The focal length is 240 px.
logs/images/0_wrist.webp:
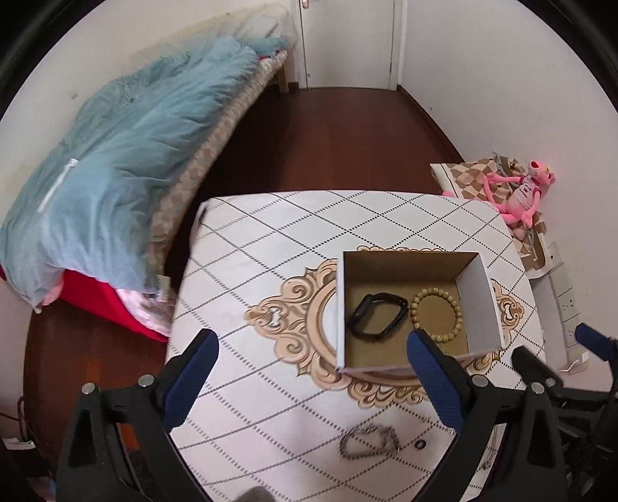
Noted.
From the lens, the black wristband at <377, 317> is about 27.8 cm away.
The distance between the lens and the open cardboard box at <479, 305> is 23.0 cm.
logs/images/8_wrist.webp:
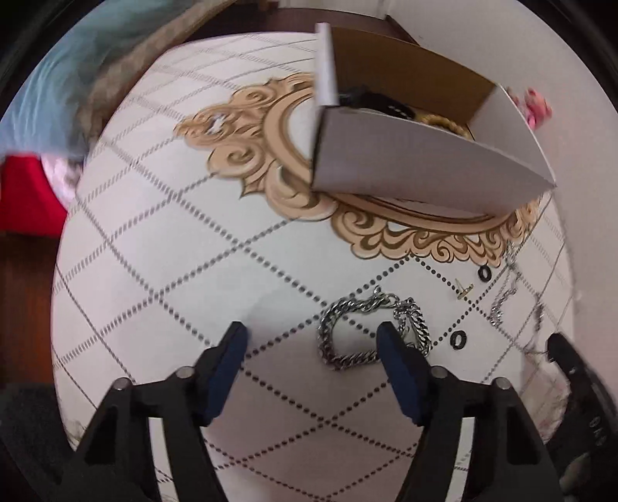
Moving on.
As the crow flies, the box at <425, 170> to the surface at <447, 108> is 14.1 cm.
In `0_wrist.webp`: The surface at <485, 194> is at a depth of 67.1 cm.
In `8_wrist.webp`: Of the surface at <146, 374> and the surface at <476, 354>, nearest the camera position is the surface at <146, 374>.
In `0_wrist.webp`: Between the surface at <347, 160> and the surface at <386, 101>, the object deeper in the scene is the surface at <386, 101>.
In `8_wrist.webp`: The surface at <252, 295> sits 12.9 cm from the camera.
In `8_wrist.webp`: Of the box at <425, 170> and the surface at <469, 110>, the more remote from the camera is the surface at <469, 110>.
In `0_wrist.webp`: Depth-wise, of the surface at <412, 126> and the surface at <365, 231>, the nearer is the surface at <365, 231>.
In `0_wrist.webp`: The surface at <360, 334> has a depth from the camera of 25.9 cm.
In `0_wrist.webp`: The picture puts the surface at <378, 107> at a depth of 153.0 cm.
